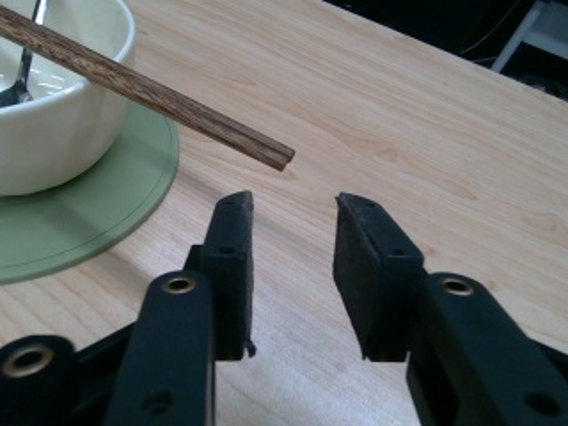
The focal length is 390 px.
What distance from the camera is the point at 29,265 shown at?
0.501ft

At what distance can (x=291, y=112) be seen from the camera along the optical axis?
25.7 centimetres

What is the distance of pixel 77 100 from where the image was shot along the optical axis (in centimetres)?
13.0

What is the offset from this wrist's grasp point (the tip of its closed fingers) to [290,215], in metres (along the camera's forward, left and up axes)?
(0.088, 0.000, 0.005)

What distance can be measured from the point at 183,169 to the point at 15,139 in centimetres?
9.0

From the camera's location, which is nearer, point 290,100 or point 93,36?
point 93,36

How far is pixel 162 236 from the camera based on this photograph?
0.584ft

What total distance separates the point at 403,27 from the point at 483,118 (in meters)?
1.347

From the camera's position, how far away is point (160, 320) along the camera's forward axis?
0.198 ft

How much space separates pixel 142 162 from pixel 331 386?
0.460 ft

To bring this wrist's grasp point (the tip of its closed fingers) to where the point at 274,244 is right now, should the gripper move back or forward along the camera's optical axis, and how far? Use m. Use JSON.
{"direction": "forward", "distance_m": 0.075}

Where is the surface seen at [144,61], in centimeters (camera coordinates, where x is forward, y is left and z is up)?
(26.5, 9.8, 10.7)

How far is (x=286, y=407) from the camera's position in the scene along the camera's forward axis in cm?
14.3

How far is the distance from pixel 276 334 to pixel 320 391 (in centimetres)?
2.7

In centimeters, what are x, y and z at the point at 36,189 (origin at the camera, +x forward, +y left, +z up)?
(15.6, 10.4, 1.0)

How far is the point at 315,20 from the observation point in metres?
0.351

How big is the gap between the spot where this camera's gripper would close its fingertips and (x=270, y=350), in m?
0.065

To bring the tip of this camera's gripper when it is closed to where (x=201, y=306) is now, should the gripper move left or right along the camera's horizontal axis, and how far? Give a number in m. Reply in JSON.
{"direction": "left", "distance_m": 0.017}

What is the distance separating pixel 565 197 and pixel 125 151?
0.888 feet

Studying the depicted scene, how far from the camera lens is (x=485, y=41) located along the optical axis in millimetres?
1467

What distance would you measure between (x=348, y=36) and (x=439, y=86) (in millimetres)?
91

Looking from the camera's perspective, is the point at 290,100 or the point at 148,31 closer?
the point at 290,100

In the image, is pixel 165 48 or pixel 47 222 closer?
pixel 47 222

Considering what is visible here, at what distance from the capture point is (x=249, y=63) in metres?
0.288

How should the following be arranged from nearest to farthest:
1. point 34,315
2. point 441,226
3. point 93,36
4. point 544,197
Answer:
point 34,315
point 93,36
point 441,226
point 544,197

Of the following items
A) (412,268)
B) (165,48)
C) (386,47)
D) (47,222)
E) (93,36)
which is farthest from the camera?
(386,47)

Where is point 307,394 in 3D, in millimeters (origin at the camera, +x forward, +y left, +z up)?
(147, -9, -69)
